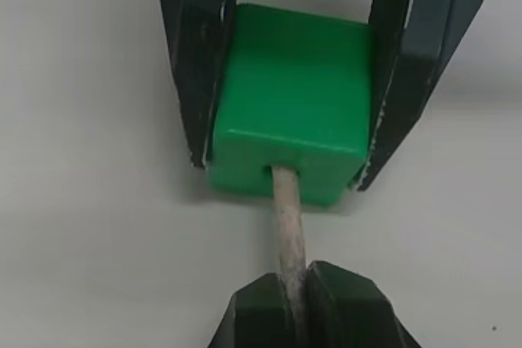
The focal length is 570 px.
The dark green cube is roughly 2.8 cm across.
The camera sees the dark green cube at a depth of 10.5 cm.
